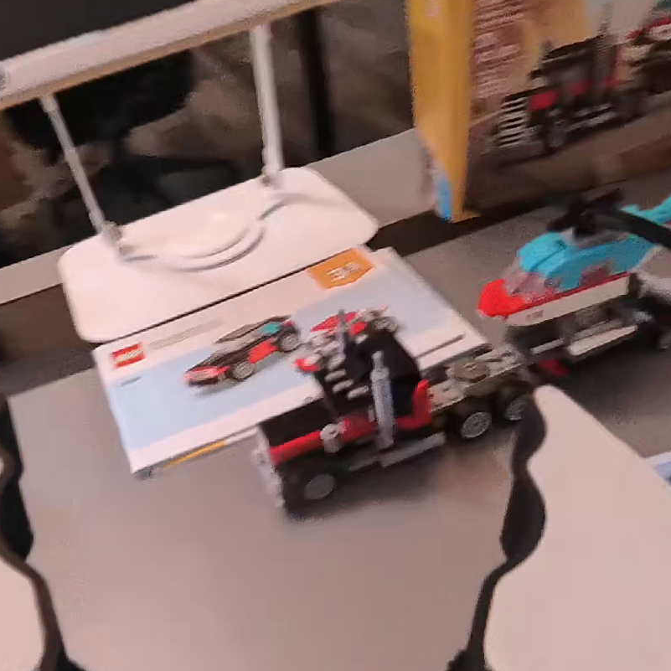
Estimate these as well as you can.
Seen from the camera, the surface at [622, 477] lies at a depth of 10 cm.
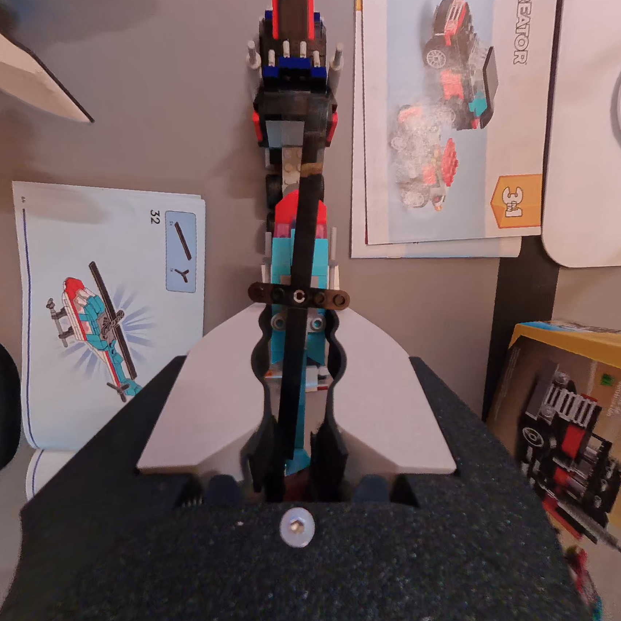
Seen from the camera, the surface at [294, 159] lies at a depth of 19 cm.
